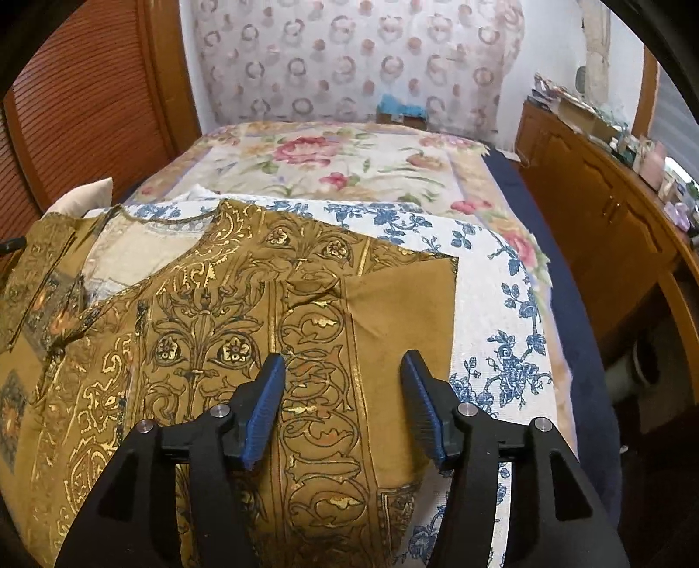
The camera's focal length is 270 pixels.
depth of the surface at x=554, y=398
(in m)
0.104 m
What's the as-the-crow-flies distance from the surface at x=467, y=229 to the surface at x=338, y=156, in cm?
81.4 cm
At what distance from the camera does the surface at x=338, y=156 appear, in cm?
87.4 cm
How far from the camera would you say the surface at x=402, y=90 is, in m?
1.386 m
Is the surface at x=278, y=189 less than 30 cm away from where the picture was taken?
no
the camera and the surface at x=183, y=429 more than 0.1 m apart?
no
